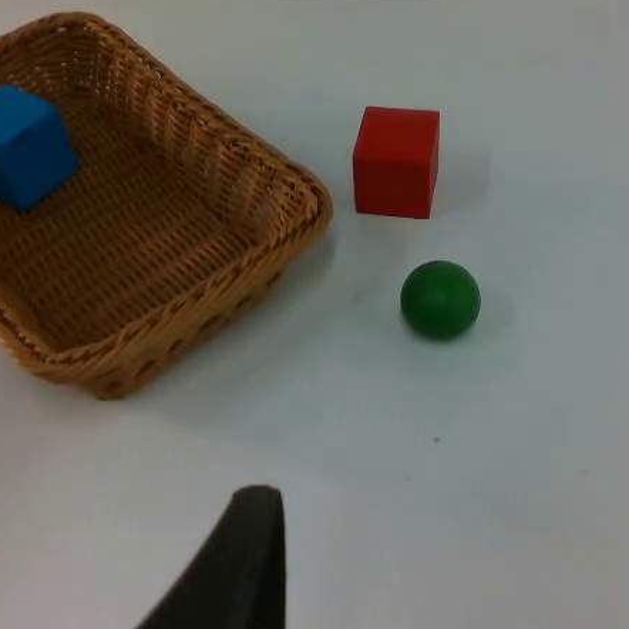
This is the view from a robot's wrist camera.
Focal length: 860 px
Straight-line distance, the basket near (295,187) to the red cube near (394,160): 7 cm.
The green ball is roughly 4 cm across.
